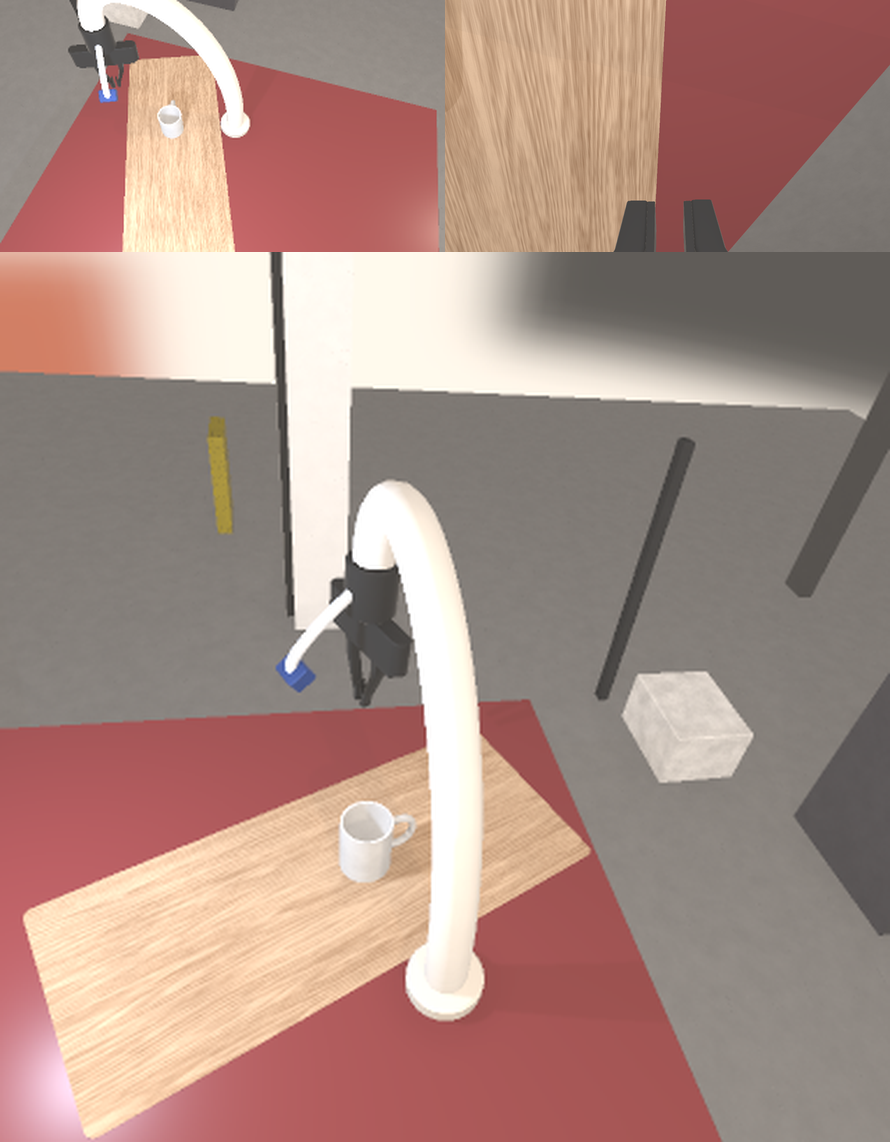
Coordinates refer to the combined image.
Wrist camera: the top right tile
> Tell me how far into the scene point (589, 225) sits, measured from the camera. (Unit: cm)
I'd estimate 34.4cm.
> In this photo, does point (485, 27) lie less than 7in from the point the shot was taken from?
no
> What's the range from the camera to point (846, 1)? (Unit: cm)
24.4cm, roughly.
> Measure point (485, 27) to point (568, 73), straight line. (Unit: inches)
They're about 2.1in apart.
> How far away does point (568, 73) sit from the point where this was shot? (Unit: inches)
The depth is 10.3in.
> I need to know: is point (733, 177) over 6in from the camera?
yes
